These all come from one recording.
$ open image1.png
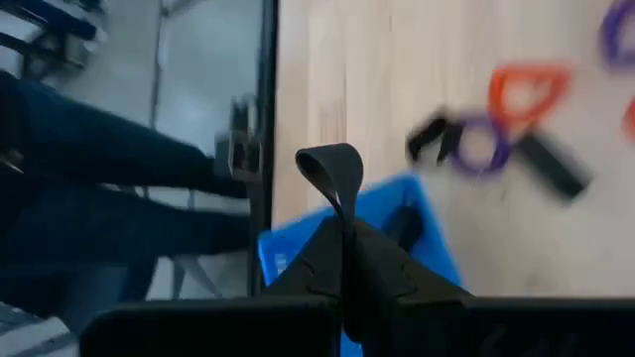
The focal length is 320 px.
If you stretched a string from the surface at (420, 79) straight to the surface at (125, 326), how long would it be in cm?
29.8cm
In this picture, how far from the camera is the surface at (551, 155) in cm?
22.4cm
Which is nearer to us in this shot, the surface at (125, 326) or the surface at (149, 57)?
The surface at (125, 326)
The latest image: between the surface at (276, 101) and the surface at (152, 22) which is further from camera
The surface at (152, 22)
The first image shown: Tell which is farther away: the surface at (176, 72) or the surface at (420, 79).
The surface at (176, 72)
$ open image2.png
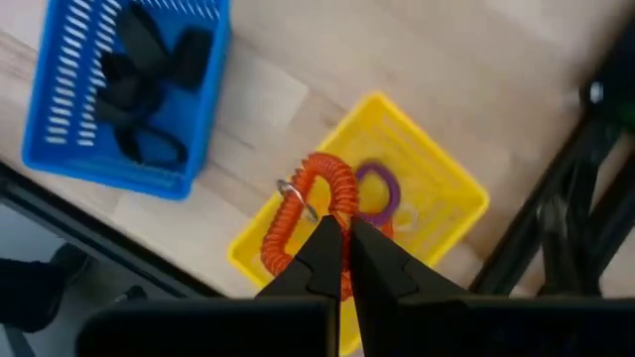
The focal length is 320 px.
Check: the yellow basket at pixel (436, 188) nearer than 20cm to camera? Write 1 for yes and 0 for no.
0
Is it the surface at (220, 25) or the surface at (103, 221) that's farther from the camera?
The surface at (103, 221)
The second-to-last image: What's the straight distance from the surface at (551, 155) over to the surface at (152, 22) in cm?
265.6cm
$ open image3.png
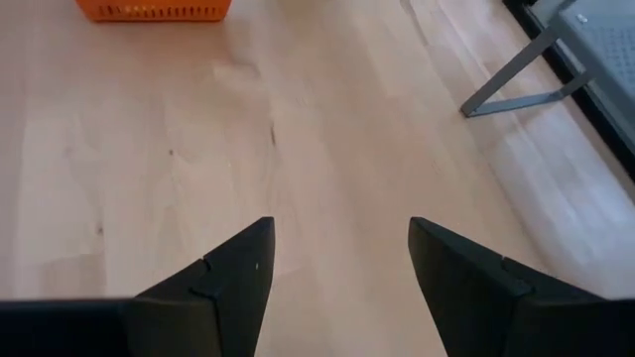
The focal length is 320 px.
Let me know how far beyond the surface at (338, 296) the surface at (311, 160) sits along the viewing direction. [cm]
4.9cm
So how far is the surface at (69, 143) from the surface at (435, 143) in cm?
33.7cm
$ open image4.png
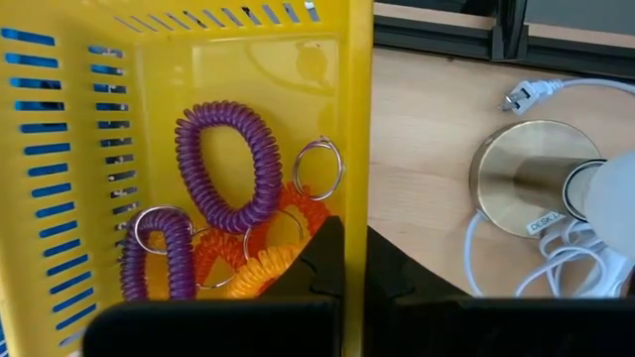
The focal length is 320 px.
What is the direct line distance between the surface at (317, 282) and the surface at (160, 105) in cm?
17.5cm
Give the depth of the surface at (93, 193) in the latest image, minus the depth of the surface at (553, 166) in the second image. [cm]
-9.7cm
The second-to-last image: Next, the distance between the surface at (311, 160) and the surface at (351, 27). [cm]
21.0cm
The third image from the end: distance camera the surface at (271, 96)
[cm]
26.9cm
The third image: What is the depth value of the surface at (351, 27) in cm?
40.5cm
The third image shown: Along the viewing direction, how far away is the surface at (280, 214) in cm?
26.5cm
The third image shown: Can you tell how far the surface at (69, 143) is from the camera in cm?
24.1cm
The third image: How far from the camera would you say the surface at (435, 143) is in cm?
35.5cm
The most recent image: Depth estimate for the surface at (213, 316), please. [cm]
3.4cm
